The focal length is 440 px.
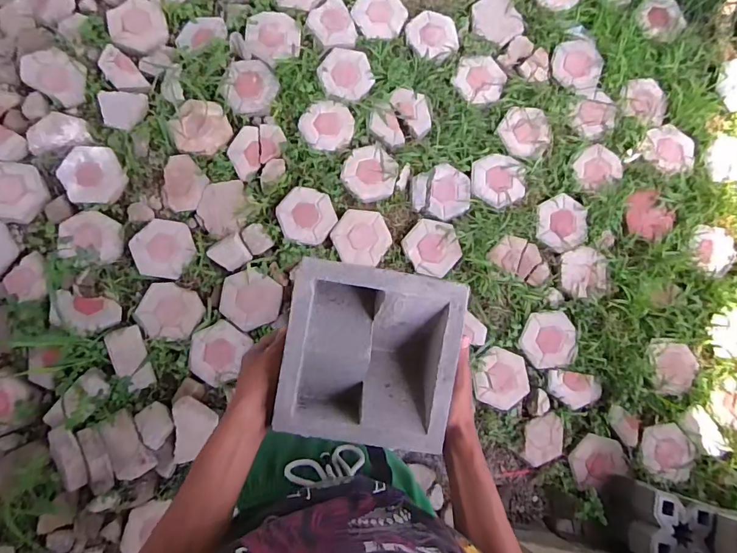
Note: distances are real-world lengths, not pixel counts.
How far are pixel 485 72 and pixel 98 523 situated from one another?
2.00 m

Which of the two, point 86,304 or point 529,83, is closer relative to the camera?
point 86,304

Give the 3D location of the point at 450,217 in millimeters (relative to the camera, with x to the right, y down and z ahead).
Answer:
(296, -215, 1593)

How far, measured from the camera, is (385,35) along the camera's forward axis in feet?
5.45

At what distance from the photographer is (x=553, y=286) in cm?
160.1

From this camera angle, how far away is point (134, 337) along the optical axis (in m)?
1.43

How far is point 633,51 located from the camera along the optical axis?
5.408 ft

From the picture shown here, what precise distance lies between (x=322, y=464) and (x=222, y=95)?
4.741ft

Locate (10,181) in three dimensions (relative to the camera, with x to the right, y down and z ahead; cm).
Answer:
(-119.9, -31.9, 147.4)

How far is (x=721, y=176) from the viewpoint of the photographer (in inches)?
67.25

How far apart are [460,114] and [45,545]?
6.335 feet

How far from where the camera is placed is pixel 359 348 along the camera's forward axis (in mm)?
537

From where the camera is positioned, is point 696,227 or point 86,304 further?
point 696,227

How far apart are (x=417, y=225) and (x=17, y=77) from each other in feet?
4.89

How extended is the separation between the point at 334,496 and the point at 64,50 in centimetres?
177.7

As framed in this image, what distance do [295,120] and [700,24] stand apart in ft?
5.25

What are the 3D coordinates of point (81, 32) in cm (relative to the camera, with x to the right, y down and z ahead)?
(-100.9, -85.9, 155.2)

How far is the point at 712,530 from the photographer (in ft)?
4.32

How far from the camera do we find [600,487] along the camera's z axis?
4.905 feet

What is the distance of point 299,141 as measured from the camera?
1598mm

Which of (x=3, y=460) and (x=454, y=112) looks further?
(x=454, y=112)
